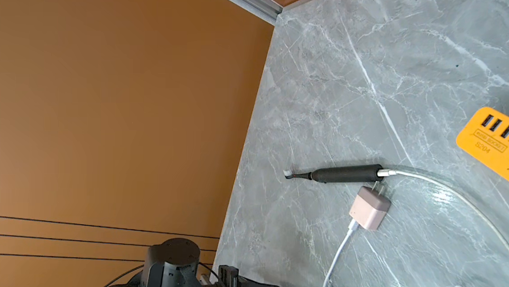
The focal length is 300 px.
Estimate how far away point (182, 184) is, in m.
0.795
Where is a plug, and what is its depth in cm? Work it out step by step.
Pixel: (369, 209)
Opposite edges: (361, 226), (377, 192)
Size in pixels = √((377 - 361)² + (226 - 192)²) = 38 px
Actual size ≈ 5.0 cm
Distance = focal length · actual size / size in pixels = 300 · 5.0 / 38 = 39.5 cm
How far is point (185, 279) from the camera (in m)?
0.407
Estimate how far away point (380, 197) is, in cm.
42.3
